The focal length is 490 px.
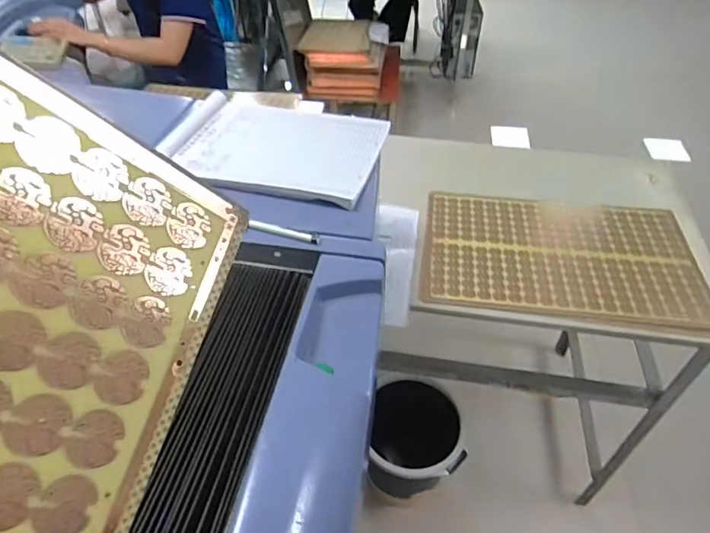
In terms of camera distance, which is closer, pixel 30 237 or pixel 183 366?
pixel 30 237

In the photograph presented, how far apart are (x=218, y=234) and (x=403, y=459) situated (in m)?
1.146

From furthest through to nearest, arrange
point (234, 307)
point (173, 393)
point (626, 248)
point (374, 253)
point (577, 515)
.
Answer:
point (577, 515) > point (626, 248) > point (374, 253) > point (234, 307) > point (173, 393)

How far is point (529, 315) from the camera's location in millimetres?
780

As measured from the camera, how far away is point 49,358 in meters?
0.193

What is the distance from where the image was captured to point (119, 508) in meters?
0.203

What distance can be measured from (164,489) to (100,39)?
148.3 cm

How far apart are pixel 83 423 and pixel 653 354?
39.97 inches

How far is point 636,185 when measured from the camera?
1.036 meters

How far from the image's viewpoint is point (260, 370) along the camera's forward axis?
462mm

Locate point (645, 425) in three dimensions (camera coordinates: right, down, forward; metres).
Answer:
(0.544, 0.297, 0.910)

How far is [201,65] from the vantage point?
171.4 cm

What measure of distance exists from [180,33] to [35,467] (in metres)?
1.588

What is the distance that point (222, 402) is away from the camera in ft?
1.431

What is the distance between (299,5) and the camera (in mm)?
2402

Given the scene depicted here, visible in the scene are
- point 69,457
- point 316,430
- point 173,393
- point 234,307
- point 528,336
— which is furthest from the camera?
point 528,336

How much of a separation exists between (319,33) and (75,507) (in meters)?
2.304

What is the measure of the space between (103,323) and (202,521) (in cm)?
23.2

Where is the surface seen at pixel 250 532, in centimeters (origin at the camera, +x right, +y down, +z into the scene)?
(-8.0, 20.3, 37.3)

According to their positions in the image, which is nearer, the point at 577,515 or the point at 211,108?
the point at 211,108

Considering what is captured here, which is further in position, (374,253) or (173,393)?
(374,253)

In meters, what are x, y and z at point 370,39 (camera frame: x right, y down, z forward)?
(0.073, -1.025, 2.209)

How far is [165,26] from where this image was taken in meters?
1.479
